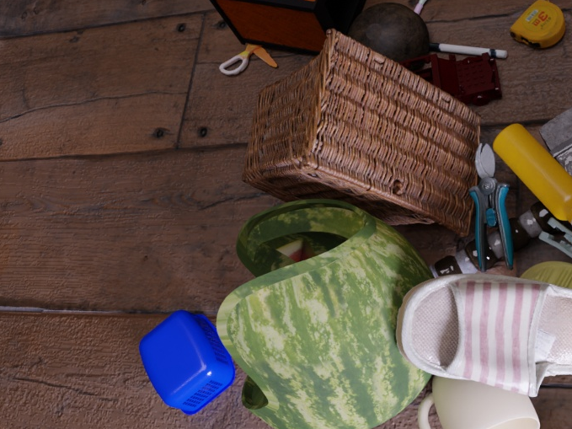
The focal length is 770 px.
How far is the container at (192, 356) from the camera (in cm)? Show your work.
Endpoints: (157, 325), (214, 398)
True size ~ 11.8 cm
Size in pixels = sqrt((214 - 157)**2 + (398 - 325)**2) = 93 px
Distance from the camera = focal length * true size / size in pixels = 770 * 11.8 / 93 = 97.7 cm
